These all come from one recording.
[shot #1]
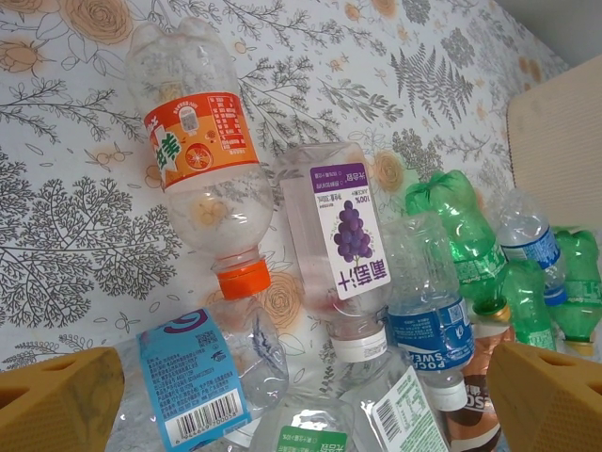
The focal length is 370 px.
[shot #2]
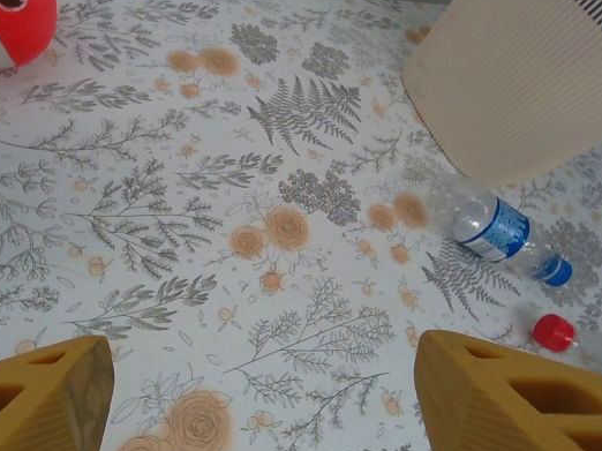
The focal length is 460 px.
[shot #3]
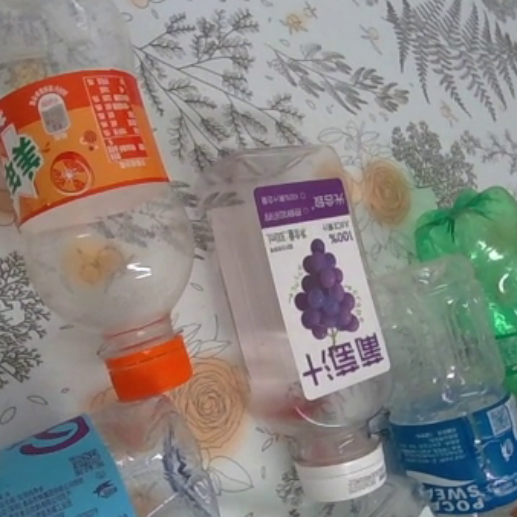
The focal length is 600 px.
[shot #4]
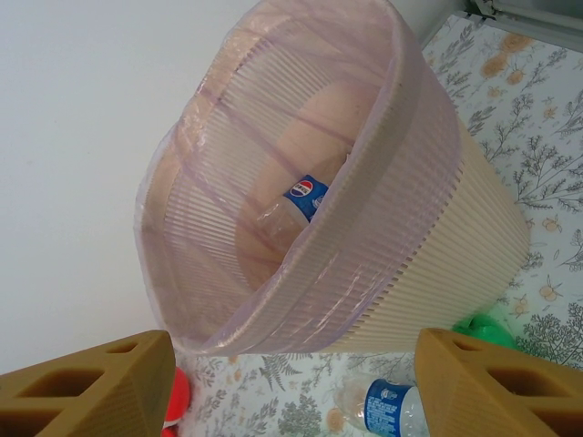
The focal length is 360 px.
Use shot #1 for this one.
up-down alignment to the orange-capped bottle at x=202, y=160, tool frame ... up 1.9 centimeters
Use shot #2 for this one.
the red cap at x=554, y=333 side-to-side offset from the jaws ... right 26.7 centimeters
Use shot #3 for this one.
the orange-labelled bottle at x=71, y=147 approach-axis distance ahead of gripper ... 12.8 centimeters
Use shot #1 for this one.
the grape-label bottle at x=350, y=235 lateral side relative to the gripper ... right
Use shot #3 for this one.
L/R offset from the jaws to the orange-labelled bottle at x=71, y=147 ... left 5.6 centimeters
